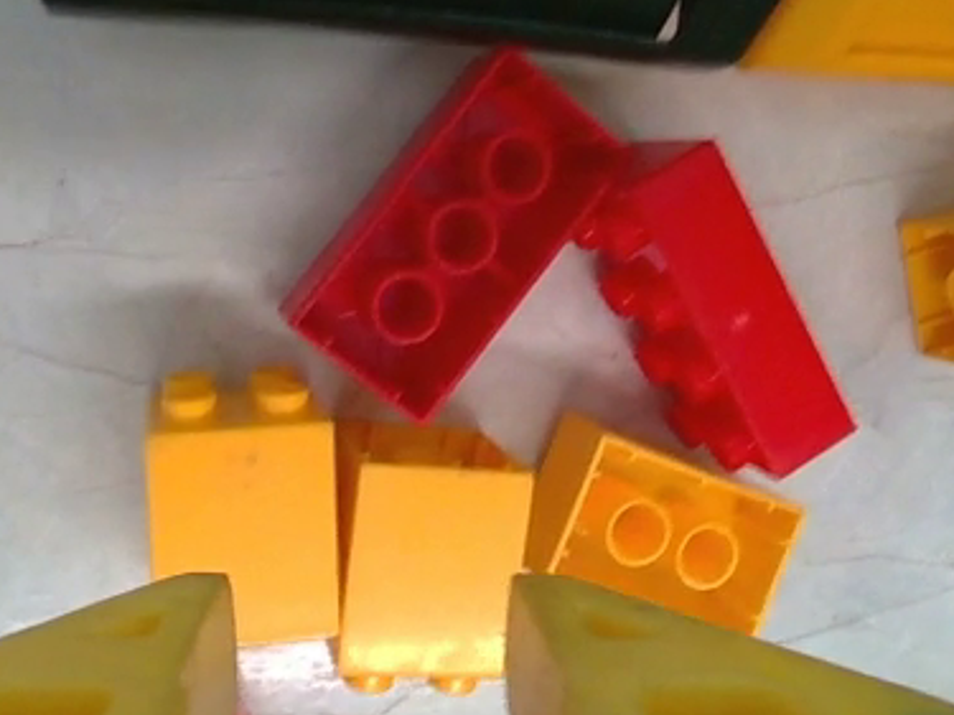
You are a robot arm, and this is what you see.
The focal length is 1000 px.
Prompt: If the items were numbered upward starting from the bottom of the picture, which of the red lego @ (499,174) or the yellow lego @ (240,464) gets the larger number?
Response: The red lego

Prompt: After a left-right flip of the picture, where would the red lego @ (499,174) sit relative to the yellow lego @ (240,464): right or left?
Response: Left

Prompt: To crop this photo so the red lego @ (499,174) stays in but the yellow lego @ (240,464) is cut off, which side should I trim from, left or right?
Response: Left

